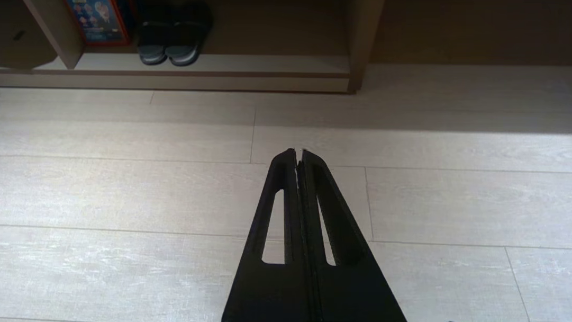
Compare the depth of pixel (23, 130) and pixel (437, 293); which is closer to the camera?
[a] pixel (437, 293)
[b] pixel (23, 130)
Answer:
a
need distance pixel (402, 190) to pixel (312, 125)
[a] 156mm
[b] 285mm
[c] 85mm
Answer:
b
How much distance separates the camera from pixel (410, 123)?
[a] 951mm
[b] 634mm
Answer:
a
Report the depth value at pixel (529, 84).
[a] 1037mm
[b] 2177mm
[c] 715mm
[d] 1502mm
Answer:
a
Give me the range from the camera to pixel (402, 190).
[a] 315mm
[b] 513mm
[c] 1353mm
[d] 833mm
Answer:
d
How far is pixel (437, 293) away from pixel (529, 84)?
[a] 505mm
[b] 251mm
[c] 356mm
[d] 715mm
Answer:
d
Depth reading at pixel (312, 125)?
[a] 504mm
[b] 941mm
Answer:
b
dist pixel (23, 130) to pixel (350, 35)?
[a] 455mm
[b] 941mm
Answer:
b
